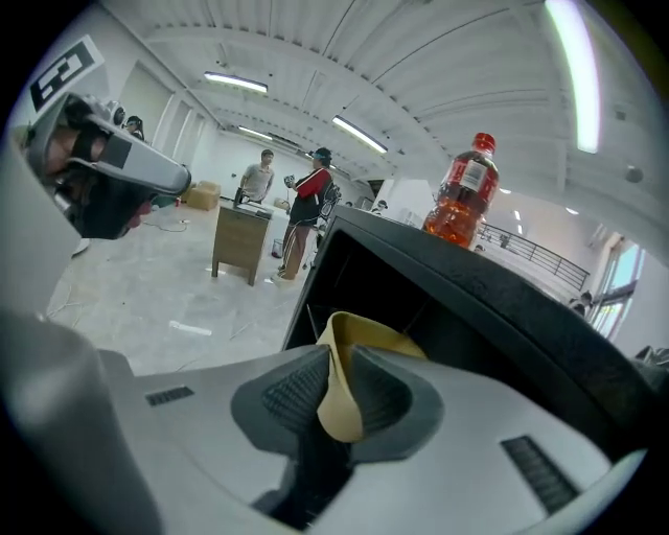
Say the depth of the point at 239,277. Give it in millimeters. around 1610 millimeters
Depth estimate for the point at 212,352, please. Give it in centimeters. around 80 centimeters
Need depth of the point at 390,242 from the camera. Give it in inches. around 5 inches
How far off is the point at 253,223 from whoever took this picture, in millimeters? around 1290 millimeters
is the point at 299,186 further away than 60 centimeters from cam yep
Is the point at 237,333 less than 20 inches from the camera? nope
